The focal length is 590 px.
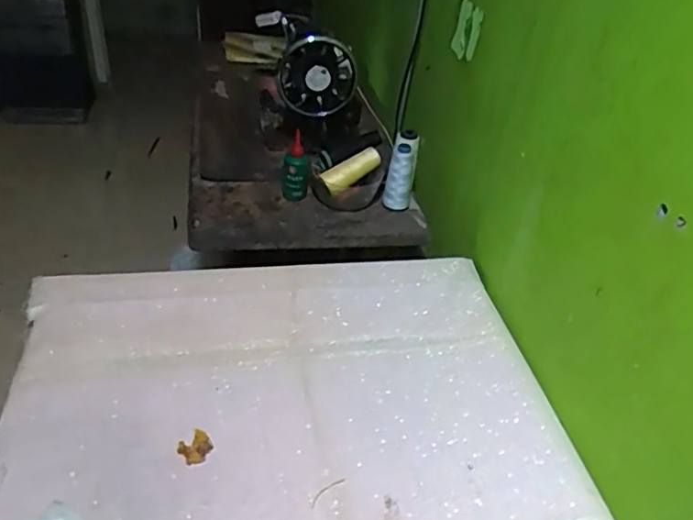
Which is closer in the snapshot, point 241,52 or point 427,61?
point 427,61

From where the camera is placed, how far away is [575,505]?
58.9 cm

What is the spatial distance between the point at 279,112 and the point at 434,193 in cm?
36.5

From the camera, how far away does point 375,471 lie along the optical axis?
2.012 feet

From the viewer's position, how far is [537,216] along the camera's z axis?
2.370ft

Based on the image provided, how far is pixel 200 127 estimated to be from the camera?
1.10 metres

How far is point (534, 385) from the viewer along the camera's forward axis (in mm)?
722

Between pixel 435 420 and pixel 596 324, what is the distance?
0.677 ft

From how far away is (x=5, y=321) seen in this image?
1.62 metres

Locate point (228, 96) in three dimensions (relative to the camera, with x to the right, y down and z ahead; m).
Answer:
(-0.245, -0.339, 1.240)

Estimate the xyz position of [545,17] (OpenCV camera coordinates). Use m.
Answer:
(0.226, -0.274, 0.665)

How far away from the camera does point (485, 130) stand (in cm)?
83.7

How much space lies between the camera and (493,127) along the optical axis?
0.81 m

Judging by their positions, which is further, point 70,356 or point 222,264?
point 222,264

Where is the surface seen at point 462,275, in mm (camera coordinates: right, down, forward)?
(168, 23, 853)

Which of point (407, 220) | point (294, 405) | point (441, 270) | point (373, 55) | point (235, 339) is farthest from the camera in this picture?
point (373, 55)

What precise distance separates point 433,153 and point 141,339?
1.889 ft

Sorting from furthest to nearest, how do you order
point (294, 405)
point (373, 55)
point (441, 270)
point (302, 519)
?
point (373, 55) > point (441, 270) > point (294, 405) > point (302, 519)

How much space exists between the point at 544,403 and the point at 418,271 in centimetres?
26.2

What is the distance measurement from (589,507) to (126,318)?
1.868 feet

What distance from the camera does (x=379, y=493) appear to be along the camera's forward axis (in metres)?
0.59

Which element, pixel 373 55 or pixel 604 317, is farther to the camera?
pixel 373 55

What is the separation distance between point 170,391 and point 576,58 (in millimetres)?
570
